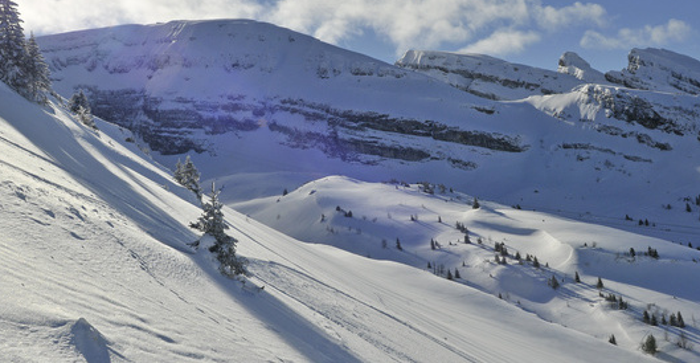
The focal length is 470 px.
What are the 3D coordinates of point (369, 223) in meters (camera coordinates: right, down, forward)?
(2.15, 4.49, 50.54)

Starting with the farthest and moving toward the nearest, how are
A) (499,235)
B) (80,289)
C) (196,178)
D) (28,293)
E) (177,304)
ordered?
(499,235), (196,178), (177,304), (80,289), (28,293)

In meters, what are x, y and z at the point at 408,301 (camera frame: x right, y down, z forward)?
(2.18, 4.48, 17.53)

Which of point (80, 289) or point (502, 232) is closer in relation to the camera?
point (80, 289)

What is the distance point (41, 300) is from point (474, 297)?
2066cm

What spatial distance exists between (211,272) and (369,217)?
1755 inches

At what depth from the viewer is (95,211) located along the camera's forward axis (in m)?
8.04

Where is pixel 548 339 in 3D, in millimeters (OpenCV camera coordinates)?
(8299, 6602, 19648)

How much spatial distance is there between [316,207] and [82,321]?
52269 millimetres

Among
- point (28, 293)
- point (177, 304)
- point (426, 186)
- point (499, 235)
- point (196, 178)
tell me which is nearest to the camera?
point (28, 293)

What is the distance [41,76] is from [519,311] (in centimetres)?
3059

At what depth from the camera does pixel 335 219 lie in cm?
5160

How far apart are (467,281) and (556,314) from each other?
7589 millimetres

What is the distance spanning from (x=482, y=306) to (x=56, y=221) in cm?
1894

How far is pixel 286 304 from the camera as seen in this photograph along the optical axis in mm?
8250

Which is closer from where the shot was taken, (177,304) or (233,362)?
(233,362)

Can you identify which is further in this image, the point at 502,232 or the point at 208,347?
the point at 502,232

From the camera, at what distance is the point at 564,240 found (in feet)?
148

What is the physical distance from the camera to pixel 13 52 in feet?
88.6

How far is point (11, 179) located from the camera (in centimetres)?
730

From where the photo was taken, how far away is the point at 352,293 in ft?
43.5

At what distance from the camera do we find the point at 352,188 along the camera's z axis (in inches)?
2575

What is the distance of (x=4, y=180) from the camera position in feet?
23.1
